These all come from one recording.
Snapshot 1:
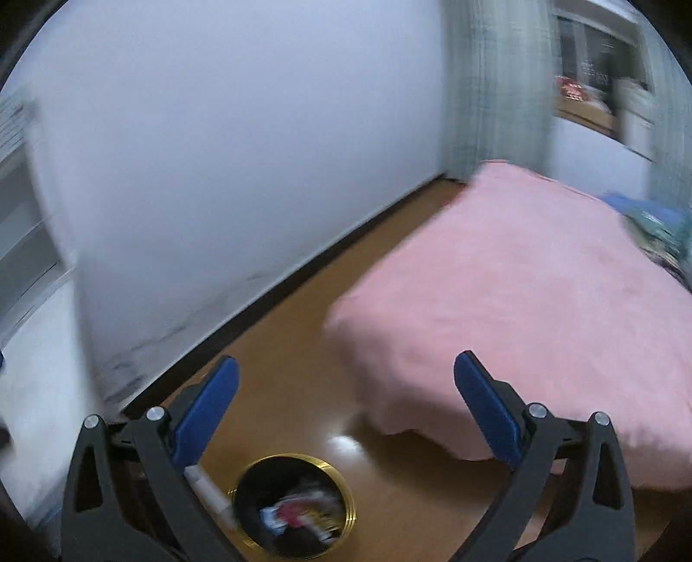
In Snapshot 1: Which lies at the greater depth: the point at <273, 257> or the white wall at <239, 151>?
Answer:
Looks like the point at <273, 257>.
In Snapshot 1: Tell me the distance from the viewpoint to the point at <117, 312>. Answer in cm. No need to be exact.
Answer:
The depth is 56 cm.
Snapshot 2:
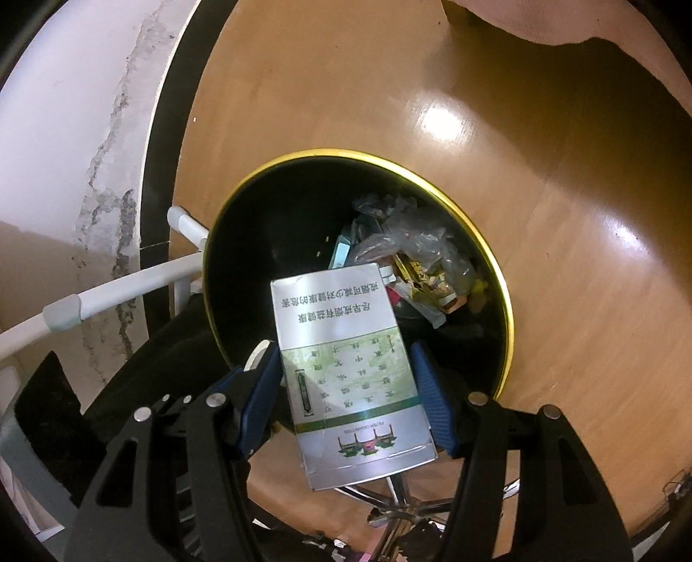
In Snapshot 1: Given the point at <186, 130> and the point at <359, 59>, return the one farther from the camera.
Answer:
I think the point at <359, 59>.
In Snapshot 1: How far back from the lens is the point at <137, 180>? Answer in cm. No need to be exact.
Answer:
Somewhere near 49 cm.
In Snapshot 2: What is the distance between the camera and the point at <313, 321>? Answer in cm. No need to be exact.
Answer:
Estimated at 12 cm.
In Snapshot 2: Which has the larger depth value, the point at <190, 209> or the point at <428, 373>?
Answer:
The point at <190, 209> lies farther out.
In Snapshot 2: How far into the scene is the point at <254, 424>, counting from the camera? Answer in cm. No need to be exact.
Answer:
7 cm from the camera.
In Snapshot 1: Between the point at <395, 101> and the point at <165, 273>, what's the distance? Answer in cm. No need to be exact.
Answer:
Around 148 cm, point to point.
